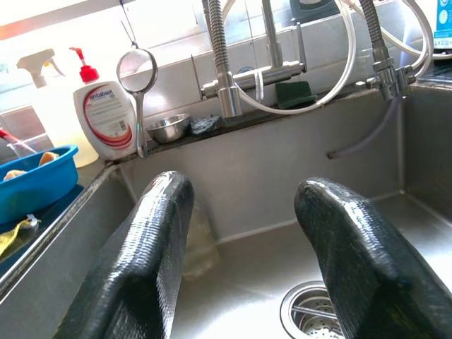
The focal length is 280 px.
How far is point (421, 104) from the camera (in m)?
0.459
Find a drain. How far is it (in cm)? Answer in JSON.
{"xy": [308, 317], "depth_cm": 40.1}
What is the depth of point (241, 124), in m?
0.505
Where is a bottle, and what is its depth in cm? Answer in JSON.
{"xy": [106, 113], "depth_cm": 48.2}
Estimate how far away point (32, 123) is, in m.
0.520
